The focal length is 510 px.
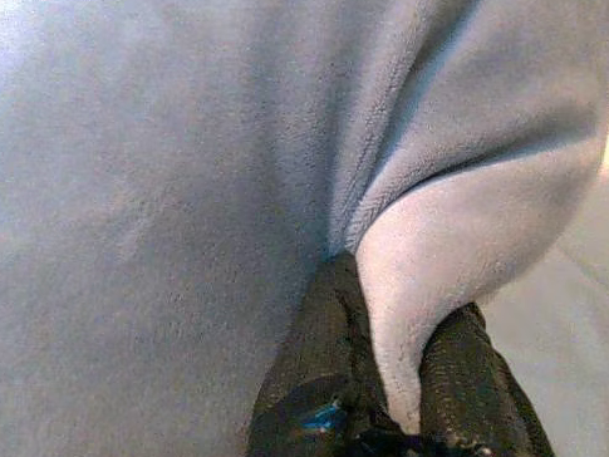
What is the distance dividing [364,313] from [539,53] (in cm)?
6.4

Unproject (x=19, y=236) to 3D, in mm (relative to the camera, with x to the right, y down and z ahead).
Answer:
(-44, 1, 82)

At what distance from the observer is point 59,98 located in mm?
87

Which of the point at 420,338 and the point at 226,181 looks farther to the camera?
the point at 226,181

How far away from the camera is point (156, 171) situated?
0.284 feet

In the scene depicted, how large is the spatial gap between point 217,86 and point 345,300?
0.142 ft

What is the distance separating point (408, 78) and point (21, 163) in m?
0.066

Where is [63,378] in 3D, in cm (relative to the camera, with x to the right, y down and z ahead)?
(-3.7, 2.3, 8.1)

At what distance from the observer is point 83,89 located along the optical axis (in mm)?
87

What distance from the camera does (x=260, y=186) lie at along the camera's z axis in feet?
0.303

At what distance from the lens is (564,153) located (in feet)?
0.308

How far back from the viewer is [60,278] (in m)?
0.082

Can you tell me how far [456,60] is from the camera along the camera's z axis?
9.1cm

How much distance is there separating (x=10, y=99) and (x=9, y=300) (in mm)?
33

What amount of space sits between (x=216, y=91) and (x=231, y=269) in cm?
3.1

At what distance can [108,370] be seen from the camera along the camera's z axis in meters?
0.083

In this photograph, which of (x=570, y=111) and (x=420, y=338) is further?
(x=570, y=111)

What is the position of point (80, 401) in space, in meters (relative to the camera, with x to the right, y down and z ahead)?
(-0.035, 0.027, 0.081)

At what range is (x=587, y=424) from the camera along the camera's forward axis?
0.249m
